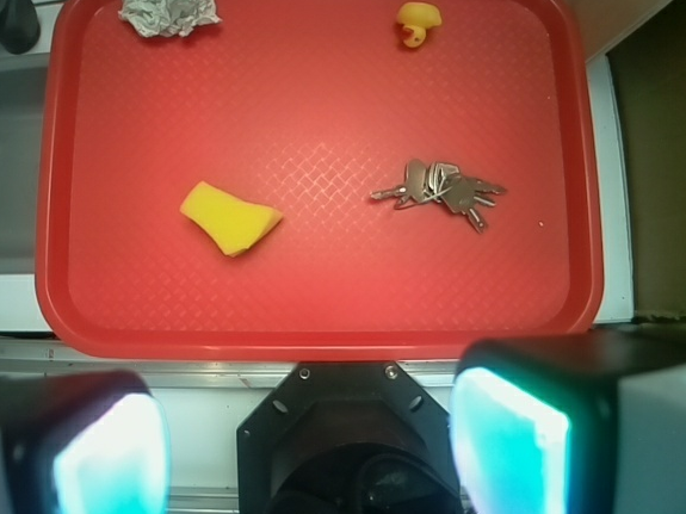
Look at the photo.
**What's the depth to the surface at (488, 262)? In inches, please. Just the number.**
11.6

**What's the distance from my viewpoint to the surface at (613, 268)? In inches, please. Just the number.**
12.5

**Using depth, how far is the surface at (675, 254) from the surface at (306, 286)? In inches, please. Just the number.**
10.6

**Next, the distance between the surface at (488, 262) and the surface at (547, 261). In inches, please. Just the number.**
1.8

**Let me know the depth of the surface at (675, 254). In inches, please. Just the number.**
11.1

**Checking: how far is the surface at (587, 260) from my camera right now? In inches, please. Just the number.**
11.4

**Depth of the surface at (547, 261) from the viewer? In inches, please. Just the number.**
11.8

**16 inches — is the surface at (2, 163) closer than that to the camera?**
Yes

